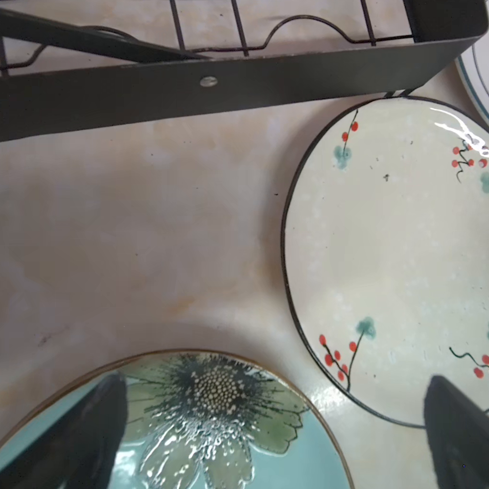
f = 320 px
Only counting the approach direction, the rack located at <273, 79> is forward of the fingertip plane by 11.5 centimetres.
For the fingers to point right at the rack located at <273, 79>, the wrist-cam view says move up.
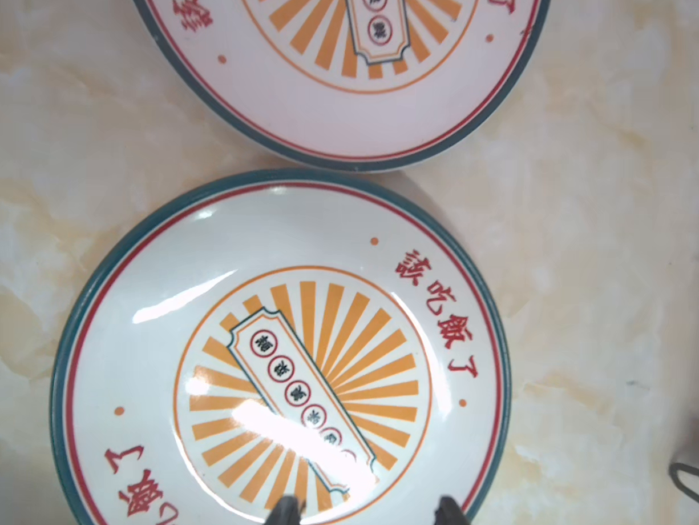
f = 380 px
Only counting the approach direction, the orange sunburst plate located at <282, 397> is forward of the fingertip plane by 8.8 centimetres.
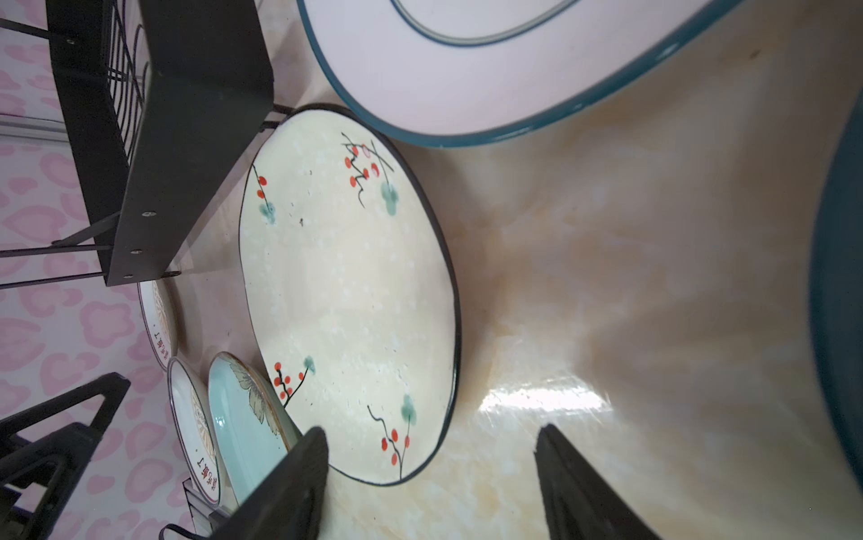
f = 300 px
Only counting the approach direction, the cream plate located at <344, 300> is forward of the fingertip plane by 9.6 centimetres.
